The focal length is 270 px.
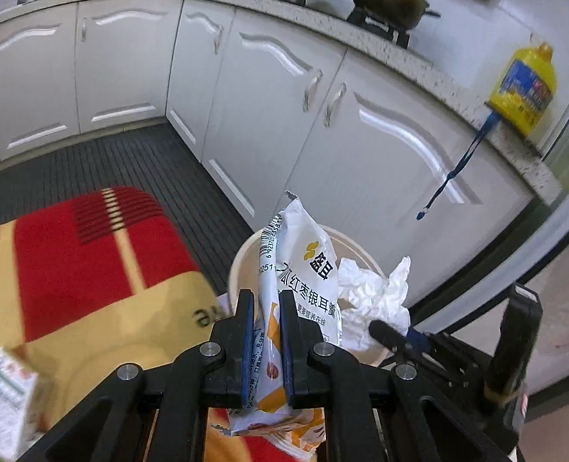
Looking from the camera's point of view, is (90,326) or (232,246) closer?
(90,326)

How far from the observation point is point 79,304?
0.602 ft

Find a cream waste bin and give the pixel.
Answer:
[245,255]

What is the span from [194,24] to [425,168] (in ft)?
3.292

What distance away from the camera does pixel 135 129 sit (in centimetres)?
116.5

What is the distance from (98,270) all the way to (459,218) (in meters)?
0.535

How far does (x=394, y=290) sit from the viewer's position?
0.247 meters

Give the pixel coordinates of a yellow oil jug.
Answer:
[524,86]

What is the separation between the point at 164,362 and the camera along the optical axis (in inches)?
7.33

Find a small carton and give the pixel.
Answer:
(6, 403)

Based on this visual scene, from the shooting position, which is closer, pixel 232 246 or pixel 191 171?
pixel 232 246

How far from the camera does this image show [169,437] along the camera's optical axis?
42mm

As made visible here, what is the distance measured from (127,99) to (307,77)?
0.968 m

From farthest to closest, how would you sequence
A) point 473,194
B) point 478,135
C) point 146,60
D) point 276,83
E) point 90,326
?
1. point 146,60
2. point 276,83
3. point 473,194
4. point 478,135
5. point 90,326

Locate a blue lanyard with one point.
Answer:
(459, 164)

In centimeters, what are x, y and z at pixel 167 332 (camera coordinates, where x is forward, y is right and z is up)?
(20.4, -10.1, -8.8)

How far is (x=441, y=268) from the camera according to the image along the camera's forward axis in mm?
458

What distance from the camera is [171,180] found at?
1022 mm

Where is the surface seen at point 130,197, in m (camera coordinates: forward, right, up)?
(0.283, -0.185, 0.041)

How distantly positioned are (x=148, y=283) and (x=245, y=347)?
0.184 meters

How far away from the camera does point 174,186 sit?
1.009 metres
